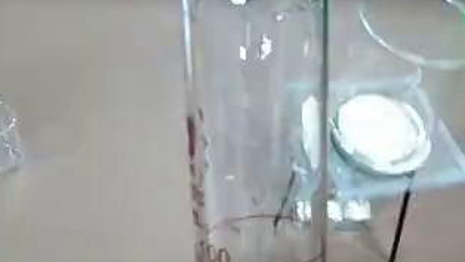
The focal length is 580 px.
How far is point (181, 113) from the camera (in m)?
0.636
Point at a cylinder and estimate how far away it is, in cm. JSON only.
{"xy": [255, 18], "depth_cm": 11.5}
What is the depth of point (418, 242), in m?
0.584
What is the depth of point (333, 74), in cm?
72.7
